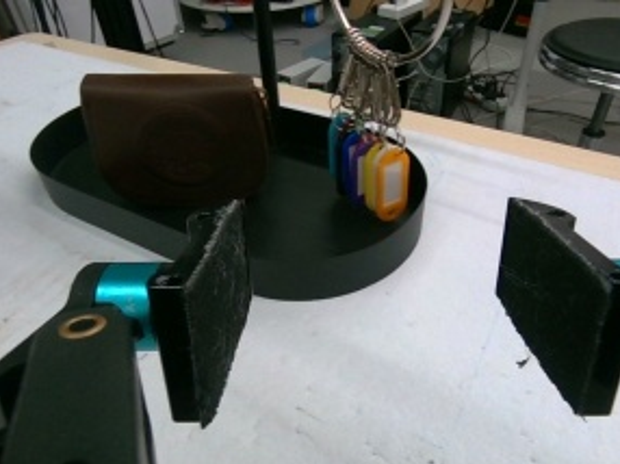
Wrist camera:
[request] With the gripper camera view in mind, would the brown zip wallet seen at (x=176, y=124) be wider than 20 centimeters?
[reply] no
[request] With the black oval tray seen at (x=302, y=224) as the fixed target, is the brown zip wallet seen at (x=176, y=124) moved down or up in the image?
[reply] down
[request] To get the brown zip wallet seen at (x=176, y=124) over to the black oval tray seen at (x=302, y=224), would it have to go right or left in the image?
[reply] right
